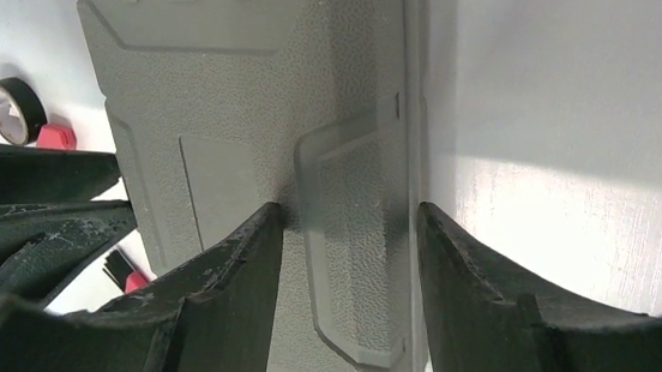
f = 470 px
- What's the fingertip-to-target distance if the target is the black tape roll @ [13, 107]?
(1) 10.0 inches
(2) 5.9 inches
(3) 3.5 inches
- 1
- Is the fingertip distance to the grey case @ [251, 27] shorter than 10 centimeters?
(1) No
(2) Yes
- 2
